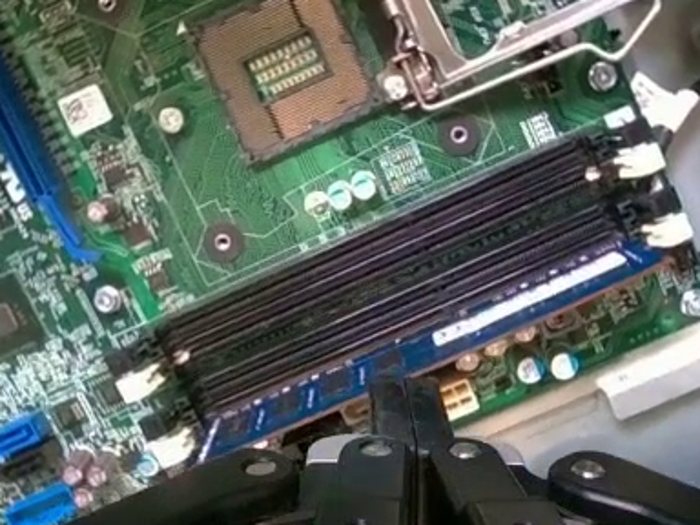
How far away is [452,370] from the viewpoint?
0.210m

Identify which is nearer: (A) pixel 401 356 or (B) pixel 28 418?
(A) pixel 401 356

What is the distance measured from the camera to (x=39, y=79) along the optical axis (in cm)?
20.3

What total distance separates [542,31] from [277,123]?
76mm

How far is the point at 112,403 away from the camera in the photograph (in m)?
0.223

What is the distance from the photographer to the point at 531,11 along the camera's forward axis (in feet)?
0.640

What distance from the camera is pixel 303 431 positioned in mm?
208

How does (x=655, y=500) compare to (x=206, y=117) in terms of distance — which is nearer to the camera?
(x=655, y=500)

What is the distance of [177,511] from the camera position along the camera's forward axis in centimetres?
10.1

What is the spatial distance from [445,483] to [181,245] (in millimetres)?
126

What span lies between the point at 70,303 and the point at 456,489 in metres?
0.149

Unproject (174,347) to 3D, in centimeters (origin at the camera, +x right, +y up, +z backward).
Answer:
(-5.1, -2.4, -21.1)

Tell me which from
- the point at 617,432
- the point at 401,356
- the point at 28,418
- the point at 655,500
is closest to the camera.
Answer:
the point at 655,500

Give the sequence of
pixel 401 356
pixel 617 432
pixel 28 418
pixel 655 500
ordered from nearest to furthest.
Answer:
pixel 655 500, pixel 401 356, pixel 28 418, pixel 617 432

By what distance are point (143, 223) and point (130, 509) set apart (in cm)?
12.2

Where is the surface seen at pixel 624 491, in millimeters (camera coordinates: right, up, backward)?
(40, -33, -106)

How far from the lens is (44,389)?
22.2 cm

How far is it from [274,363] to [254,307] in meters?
0.018

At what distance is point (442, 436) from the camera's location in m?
0.131

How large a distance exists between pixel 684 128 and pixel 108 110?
169 mm

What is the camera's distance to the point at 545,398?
231 millimetres

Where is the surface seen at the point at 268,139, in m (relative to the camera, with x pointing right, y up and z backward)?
(-0.023, 0.035, -0.203)
